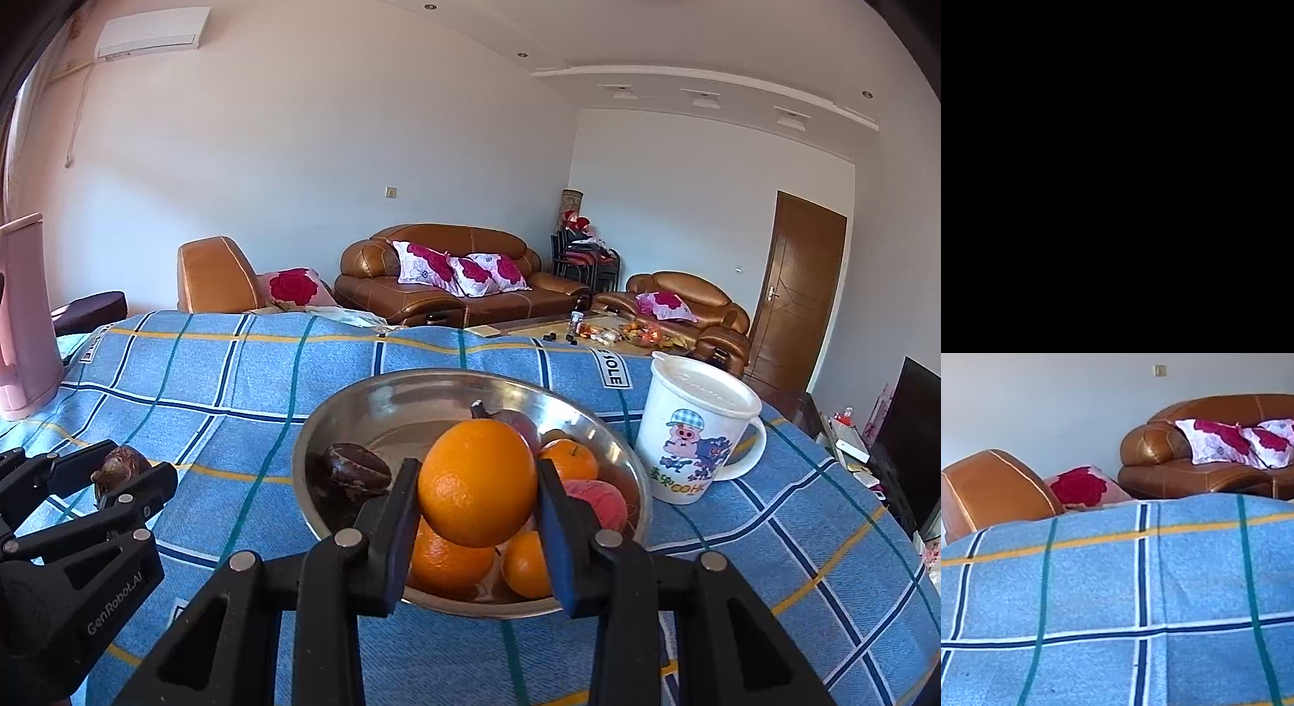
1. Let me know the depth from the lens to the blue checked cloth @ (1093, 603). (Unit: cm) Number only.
29.1
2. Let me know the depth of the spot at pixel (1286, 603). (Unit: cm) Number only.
25.6
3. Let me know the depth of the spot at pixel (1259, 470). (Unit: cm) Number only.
210.5
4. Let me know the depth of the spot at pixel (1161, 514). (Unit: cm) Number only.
31.6
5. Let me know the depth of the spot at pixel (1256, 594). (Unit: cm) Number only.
26.4
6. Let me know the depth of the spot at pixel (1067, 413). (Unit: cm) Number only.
249.4
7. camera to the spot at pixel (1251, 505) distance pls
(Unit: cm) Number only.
30.3
